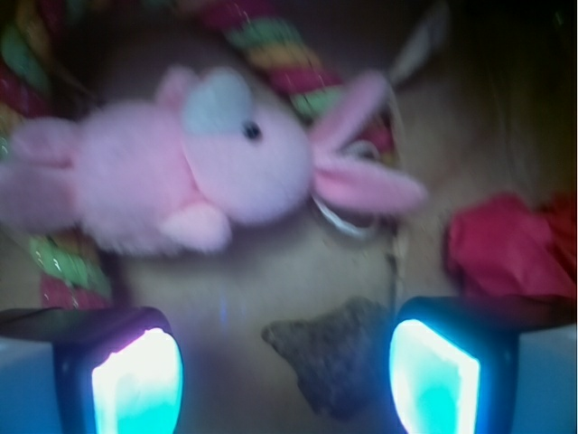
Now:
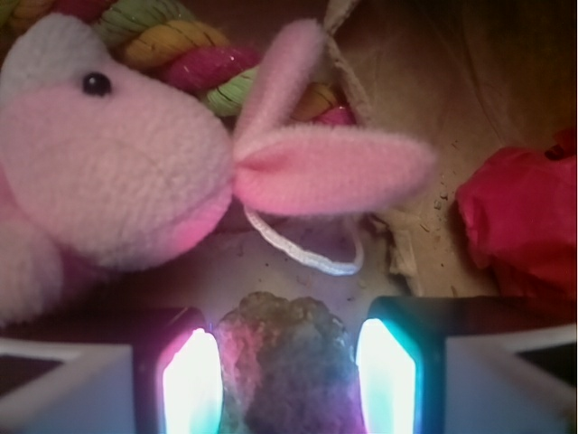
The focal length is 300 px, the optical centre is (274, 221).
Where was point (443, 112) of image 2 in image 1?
[470, 149]
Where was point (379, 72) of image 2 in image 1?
[428, 108]
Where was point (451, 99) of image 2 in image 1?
[480, 140]
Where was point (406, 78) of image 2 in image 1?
[449, 116]
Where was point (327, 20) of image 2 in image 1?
[391, 72]
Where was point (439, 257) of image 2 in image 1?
[428, 252]
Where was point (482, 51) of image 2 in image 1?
[522, 105]
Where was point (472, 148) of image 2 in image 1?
[484, 182]
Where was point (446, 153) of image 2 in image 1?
[461, 180]
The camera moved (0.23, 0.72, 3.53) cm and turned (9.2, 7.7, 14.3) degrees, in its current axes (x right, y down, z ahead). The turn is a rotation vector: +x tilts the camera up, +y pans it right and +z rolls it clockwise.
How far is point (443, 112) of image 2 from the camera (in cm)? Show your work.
In image 1: (470, 149)
Lens distortion: too large to triangulate
Depth: about 8.1 cm
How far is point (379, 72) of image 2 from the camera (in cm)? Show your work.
In image 1: (428, 108)
Lens distortion: small
With the camera's turn undone = (428, 108) rotated by (-9.2, -7.7, -14.3) degrees = (351, 138)
Disparity in y = 138 - 72 = 66 px
Pixels from centre = 138 - 221 = -83 px
Depth = (focal length * move down - pixels from centre * move ahead) / disparity = (300 * 0.72 - (-83) * 3.53) / 66 = (216 - (-292.99)) / 66 = 508.99 / 66 = 7.7 cm
